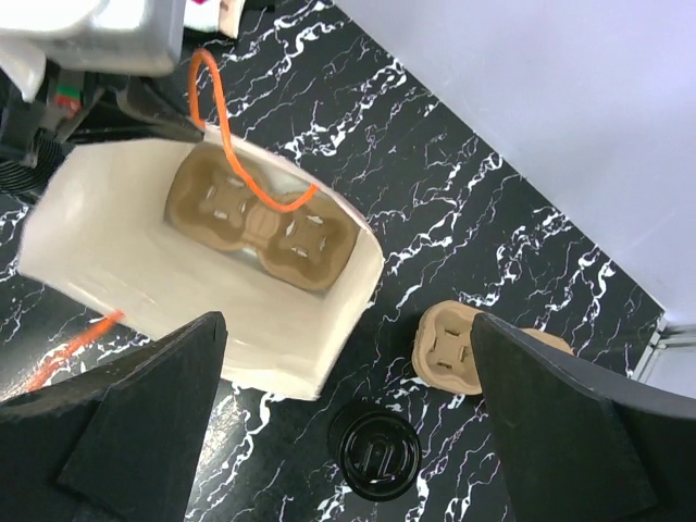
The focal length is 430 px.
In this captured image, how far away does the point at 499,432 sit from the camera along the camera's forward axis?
12.2cm

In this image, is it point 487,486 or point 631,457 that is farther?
point 487,486

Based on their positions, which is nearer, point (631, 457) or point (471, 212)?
point (631, 457)

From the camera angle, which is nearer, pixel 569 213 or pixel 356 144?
pixel 356 144

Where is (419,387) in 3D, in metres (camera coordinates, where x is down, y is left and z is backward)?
(0.163, -0.089, -0.568)

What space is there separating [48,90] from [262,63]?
53.2 cm

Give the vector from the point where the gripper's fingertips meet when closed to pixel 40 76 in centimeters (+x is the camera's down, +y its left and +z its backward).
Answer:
(-8.6, 10.9, 0.0)

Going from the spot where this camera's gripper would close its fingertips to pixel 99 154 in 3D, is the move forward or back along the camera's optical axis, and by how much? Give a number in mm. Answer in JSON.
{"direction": "forward", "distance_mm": 165}

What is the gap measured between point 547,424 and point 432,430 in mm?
505

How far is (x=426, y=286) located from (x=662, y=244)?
35.0 cm

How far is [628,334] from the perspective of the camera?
66.7 centimetres

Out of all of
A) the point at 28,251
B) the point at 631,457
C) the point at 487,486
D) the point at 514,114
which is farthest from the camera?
the point at 514,114

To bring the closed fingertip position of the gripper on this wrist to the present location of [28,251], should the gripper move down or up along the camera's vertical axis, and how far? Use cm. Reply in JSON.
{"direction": "up", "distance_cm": 2.9}

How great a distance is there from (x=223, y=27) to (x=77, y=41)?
55.6 centimetres

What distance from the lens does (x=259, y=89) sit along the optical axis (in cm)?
61.8

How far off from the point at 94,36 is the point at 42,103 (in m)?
0.052

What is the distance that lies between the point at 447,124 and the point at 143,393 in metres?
0.673

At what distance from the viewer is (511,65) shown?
1.852ft

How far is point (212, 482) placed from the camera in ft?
1.594

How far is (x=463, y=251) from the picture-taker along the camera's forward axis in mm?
633

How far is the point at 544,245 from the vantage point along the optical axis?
67.0 centimetres

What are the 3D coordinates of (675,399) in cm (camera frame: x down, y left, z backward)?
(2.4, -5.7, -7.4)

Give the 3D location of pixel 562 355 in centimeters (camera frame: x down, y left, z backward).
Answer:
(2.2, -5.1, -10.3)

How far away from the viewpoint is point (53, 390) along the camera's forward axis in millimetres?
82

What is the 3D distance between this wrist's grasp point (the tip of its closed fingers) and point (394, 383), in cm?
43.8

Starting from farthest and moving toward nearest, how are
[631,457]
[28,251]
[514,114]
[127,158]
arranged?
1. [514,114]
2. [127,158]
3. [28,251]
4. [631,457]

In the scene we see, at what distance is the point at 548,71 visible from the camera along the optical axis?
537 mm
